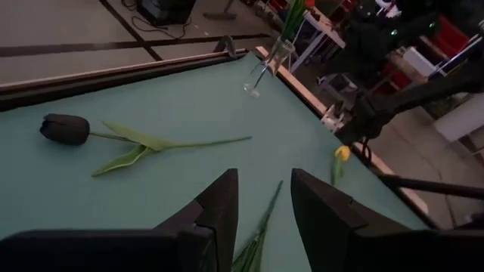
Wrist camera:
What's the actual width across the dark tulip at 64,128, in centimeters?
3.2 cm

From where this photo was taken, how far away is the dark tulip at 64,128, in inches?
10.7 in

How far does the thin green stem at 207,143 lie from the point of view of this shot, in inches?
16.4 in

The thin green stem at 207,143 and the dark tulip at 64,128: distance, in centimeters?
20.2 cm

